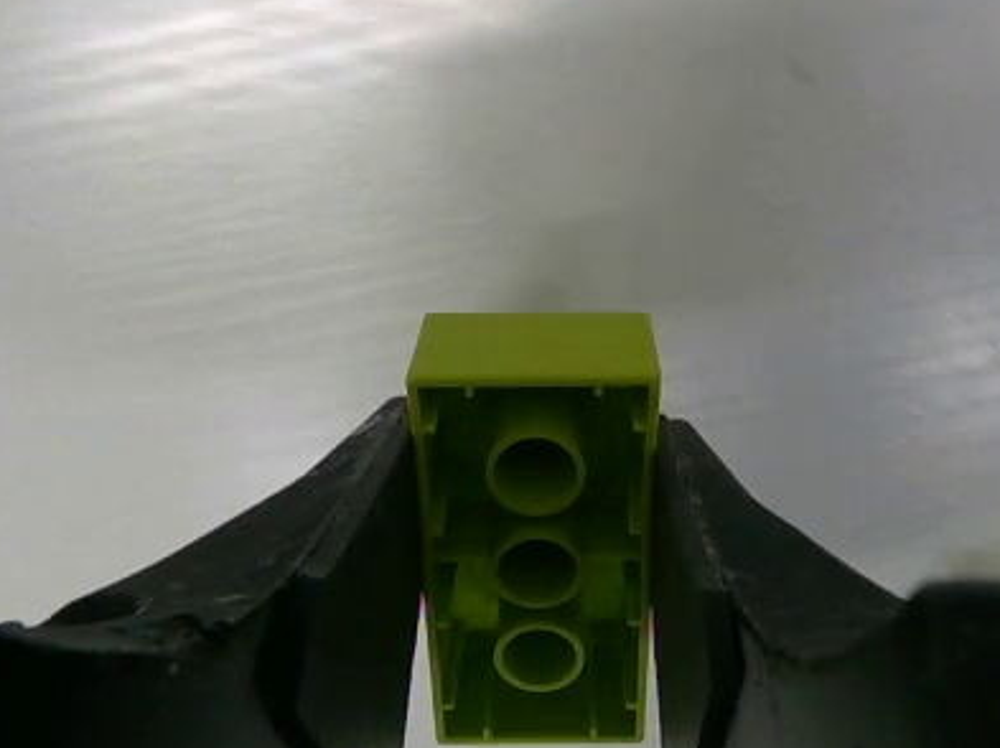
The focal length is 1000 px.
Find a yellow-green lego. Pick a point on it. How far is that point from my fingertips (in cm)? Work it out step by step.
Where the fingertips would meet: pixel (539, 434), depth ≈ 14.9 cm
Yellow-green lego: pixel (535, 527), depth ≈ 13.4 cm
Ahead = object depth - fingertip depth = 13.4 - 14.9 = -1.5 cm
Right of the fingertips ≈ 0.0 cm
Down from the fingertips ≈ 1.1 cm
Distance = √(ahead² + right² + down²) = √((-1.5)² + 0.0² + 1.1²) = 1.9 cm
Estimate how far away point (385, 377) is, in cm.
18.6
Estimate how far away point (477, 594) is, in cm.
14.1
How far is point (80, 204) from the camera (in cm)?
17.5
